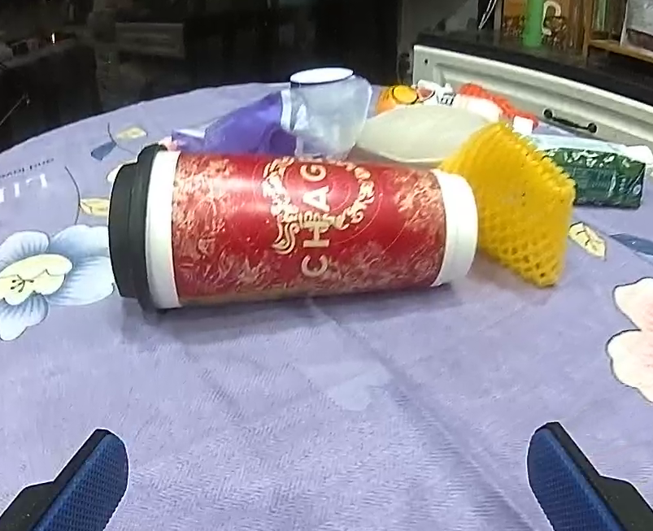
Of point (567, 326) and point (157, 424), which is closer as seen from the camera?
point (157, 424)

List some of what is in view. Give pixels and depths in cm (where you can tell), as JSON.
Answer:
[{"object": "red paper cup", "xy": [293, 231], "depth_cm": 22.9}, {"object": "purple bag", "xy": [237, 133], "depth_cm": 28.1}, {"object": "clear plastic cup", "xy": [326, 109]}, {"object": "yellow foam net", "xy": [521, 206]}, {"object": "round table", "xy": [245, 434], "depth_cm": 19.6}, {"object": "white bowl", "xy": [415, 133], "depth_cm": 29.5}]

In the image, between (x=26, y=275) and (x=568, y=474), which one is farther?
(x=26, y=275)

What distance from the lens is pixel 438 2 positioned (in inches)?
53.93

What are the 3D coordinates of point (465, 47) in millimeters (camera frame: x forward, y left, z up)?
(959, -292, 464)

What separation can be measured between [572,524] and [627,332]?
20.0 cm

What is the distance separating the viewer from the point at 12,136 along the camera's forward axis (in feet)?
2.519

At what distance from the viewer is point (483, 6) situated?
3.888 feet

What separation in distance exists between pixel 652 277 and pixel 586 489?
272 millimetres

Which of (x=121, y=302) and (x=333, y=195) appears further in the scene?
(x=121, y=302)

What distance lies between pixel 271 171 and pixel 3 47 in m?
1.676

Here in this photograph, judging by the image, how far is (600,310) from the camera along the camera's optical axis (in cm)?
25.9

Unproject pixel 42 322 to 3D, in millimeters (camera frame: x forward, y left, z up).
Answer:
(256, 165, -31)

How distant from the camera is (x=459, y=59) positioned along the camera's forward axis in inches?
38.05

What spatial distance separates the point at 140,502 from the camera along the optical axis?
0.166m

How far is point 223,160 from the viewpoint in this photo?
9.29 inches

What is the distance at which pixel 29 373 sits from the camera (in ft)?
0.726

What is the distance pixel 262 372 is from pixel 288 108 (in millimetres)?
147
